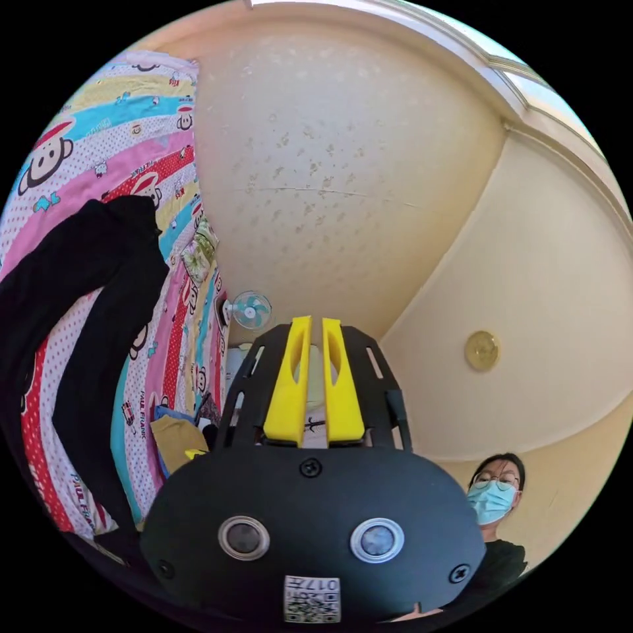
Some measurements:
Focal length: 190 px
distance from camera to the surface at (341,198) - 125 cm
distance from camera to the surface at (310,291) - 196 cm
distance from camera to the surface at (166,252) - 70 cm
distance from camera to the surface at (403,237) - 159 cm
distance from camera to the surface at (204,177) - 89 cm
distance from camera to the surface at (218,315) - 147 cm
